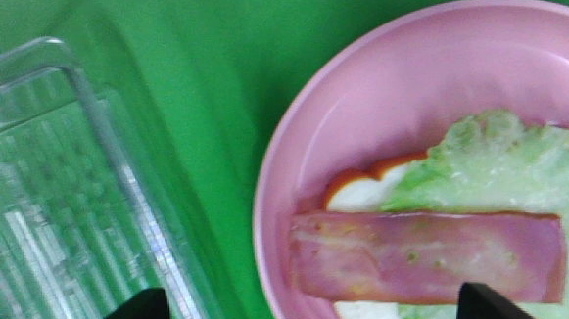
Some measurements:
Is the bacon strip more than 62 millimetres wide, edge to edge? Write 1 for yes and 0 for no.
0
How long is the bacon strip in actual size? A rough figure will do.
roughly 125 millimetres
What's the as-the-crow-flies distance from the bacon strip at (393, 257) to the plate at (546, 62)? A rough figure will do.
roughly 112 millimetres
